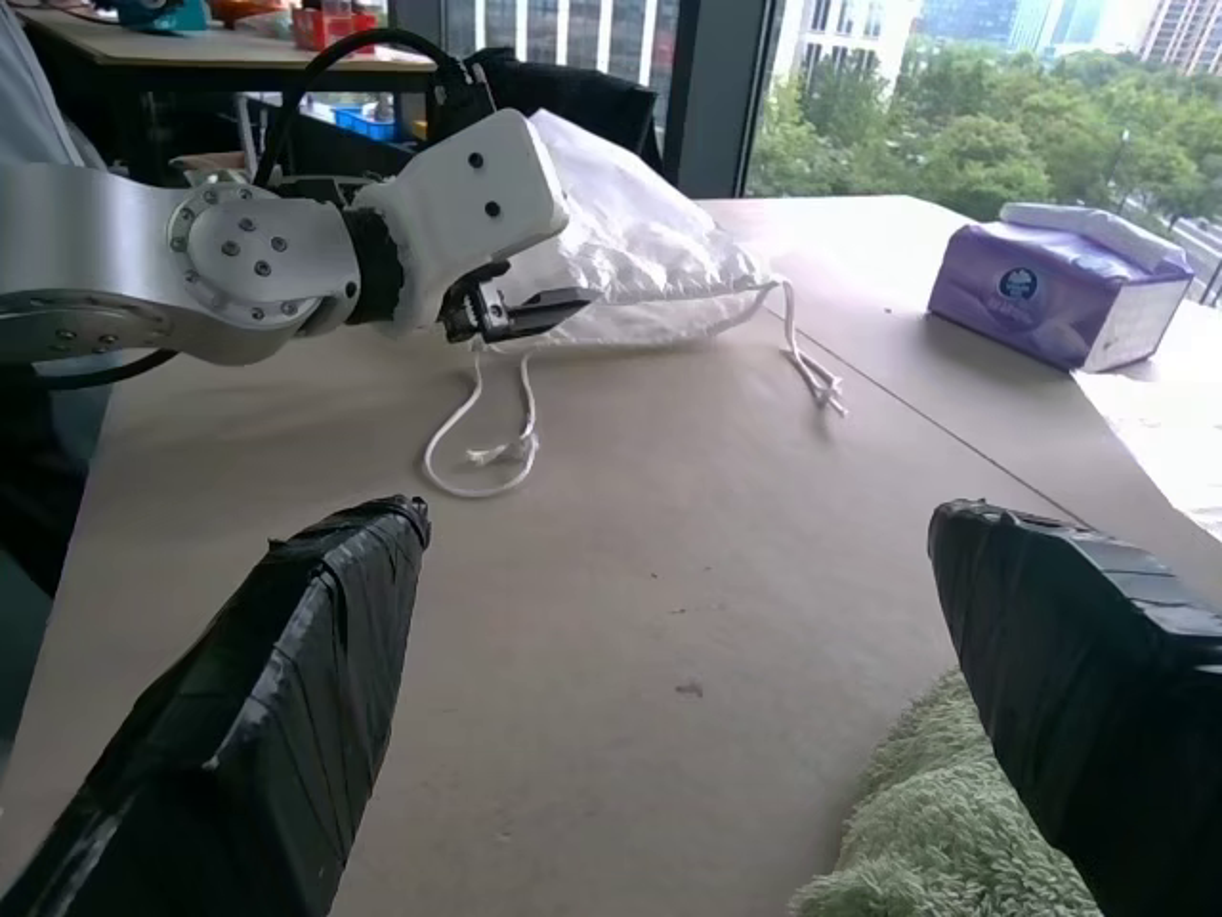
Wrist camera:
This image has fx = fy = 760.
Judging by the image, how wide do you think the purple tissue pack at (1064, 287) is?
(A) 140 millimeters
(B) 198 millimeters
A
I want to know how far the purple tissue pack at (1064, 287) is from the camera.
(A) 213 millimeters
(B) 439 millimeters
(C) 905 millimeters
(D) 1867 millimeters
B
